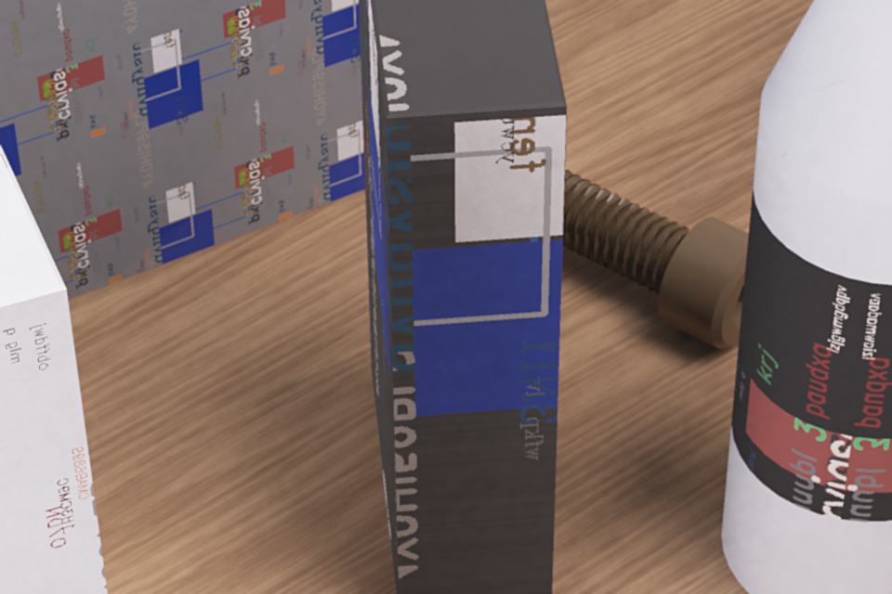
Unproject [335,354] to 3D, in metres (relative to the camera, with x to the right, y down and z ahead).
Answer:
(-0.029, 0.015, 0.750)

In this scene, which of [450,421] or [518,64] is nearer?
[518,64]

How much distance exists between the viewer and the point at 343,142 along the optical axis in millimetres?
782

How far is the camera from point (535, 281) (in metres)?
0.608

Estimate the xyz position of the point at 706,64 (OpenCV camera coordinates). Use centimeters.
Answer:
(7.8, -6.9, 83.9)

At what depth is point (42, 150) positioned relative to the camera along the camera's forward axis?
728mm

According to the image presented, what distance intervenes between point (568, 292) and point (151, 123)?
0.401 feet

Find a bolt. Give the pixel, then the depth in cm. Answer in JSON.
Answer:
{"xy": [662, 258], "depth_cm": 74.5}

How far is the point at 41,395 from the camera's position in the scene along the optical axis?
48.4cm

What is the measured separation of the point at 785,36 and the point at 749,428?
0.224m

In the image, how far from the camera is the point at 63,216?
29.35 inches

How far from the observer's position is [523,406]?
24.96 inches

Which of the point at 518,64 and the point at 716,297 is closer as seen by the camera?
the point at 518,64

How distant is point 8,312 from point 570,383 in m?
0.293

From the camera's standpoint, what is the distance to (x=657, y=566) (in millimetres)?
695

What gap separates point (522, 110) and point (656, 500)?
167 millimetres

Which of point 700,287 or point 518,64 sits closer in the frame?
point 518,64

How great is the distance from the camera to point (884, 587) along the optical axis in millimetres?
668
